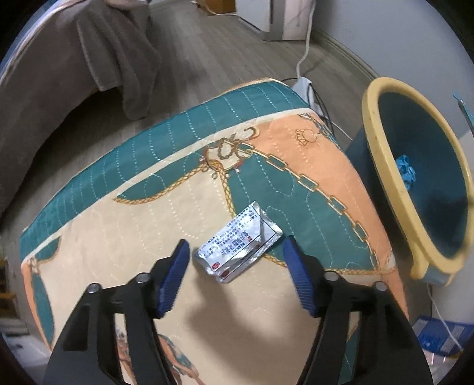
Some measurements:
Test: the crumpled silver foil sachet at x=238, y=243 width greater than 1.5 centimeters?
yes

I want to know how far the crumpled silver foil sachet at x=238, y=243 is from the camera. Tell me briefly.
The crumpled silver foil sachet at x=238, y=243 is at a depth of 116 millimeters.

